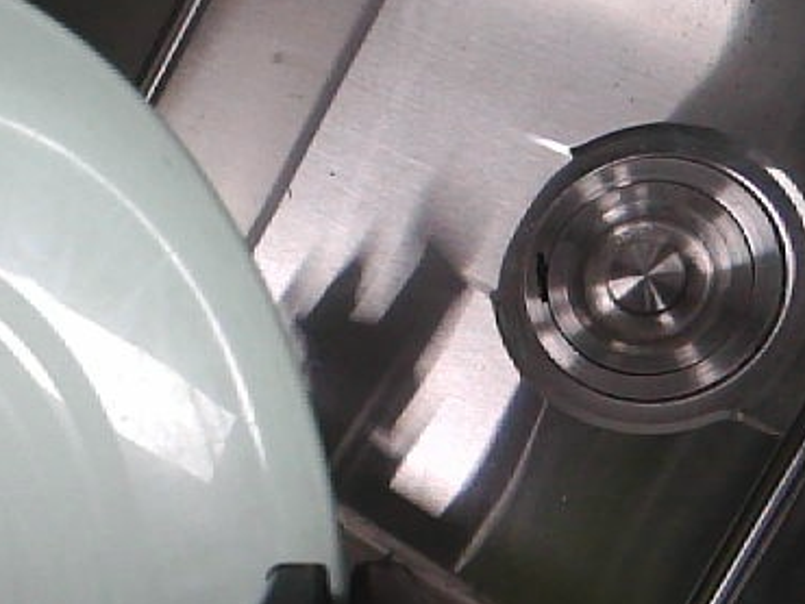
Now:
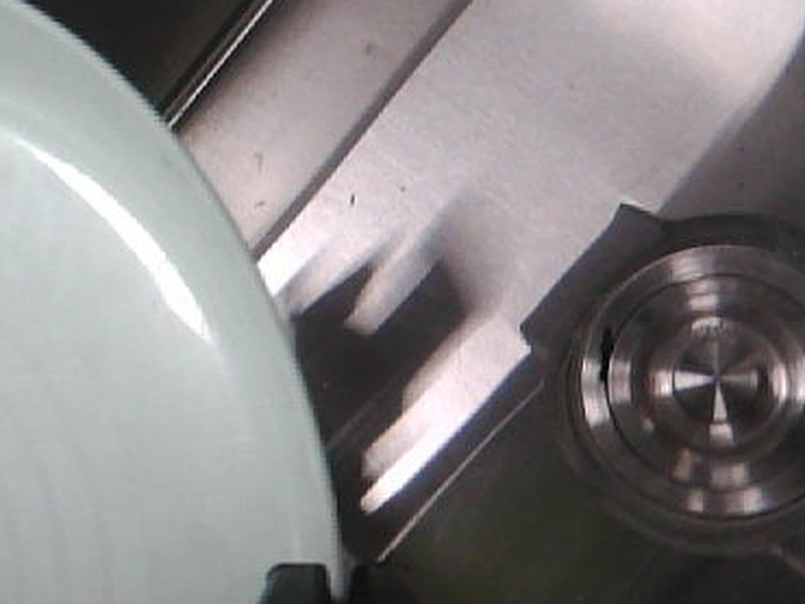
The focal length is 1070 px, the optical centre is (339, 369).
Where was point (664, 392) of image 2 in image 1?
[602, 298]
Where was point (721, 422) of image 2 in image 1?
[660, 313]
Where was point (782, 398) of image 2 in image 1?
[709, 278]
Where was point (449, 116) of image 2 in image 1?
[361, 99]
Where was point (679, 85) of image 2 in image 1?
[559, 25]
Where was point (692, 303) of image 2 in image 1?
[611, 214]
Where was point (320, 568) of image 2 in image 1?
on the gripper
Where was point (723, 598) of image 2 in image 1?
[696, 471]
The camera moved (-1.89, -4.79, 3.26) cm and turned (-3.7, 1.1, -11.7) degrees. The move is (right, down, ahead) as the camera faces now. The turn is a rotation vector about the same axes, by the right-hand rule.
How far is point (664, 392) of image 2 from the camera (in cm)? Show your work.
Same point in image 1: (602, 298)
Lens distortion: small
Without the rotation = (602, 298) rotated by (3.7, -1.1, 11.7) degrees = (598, 282)
Parallax in y = 282 − 392 = -110 px
Pixels from centre = 282 − 369 = -87 px
Depth = (focal length × move down − pixels from centre × move ahead) ÷ parallax = (1070 × (-4.79) − (-87) × 3.26) ÷ (-110) = (-5125.3 − (-283.62)) ÷ (-110) = -4841.68 ÷ (-110) = 44.0 cm
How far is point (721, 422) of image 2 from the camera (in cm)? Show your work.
Same point in image 1: (660, 313)
Lens distortion: small
Without the rotation = (660, 313) rotated by (3.7, -1.1, 11.7) degrees = (651, 309)
Parallax in y = 309 − 422 = -113 px
Pixels from centre = 309 − 369 = -60 px
Depth = (focal length × move down − pixels from centre × move ahead) ÷ parallax = (1070 × (-4.79) − (-60) × 3.26) ÷ (-113) = (-5125.3 − (-195.6)) ÷ (-113) = -4929.7 ÷ (-113) = 43.6 cm
